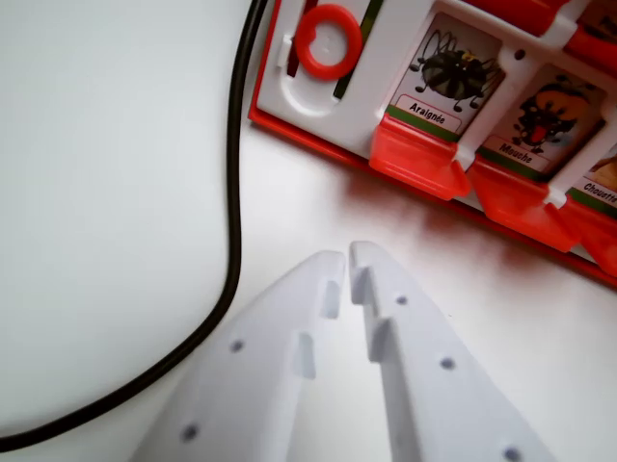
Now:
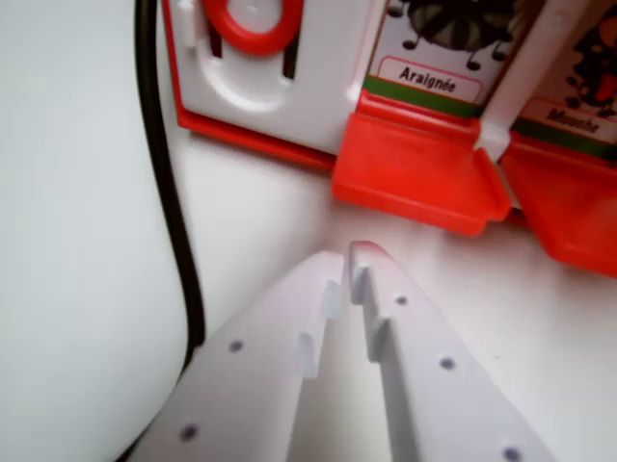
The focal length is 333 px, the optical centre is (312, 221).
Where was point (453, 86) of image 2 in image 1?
[443, 119]
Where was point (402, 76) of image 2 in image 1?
[411, 108]
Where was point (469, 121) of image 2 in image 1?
[451, 143]
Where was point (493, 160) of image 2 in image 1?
[462, 168]
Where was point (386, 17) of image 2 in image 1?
[408, 70]
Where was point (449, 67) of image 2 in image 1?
[442, 107]
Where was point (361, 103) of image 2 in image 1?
[383, 121]
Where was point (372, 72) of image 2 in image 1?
[392, 103]
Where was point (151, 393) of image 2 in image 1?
[192, 315]
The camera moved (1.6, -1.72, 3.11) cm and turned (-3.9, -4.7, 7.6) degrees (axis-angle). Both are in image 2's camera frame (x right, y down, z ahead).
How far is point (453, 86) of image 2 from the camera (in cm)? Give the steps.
Match in image 1: (443, 119)
Lens distortion: small
Without the rotation = (443, 119) rotated by (3.9, 4.7, -7.6) degrees = (462, 70)
Parallax in y = 70 − 86 = -16 px
Pixels from centre = 70 − 221 = -151 px
Depth = (focal length × move down − pixels from centre × move ahead) / parallax = (333 × (-1.72) − (-151) × 3.11) / (-16) = (-572.76 − (-469.61)) / (-16) = -103.15 / (-16) = 6.4 cm
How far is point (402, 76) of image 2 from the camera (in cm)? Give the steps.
Match in image 1: (411, 108)
Lens distortion: small
Without the rotation = (411, 108) rotated by (3.9, 4.7, -7.6) degrees = (426, 64)
Parallax in x = 426 − 402 = 24 px
Pixels from centre = 426 − 312 = 114 px
Depth = (focal length × move right − pixels from centre × move ahead) / parallax = (333 × 1.6 − 114 × 3.11) / 24 = (532.8 − 354.54) / 24 = 178.26 / 24 = 7.4 cm
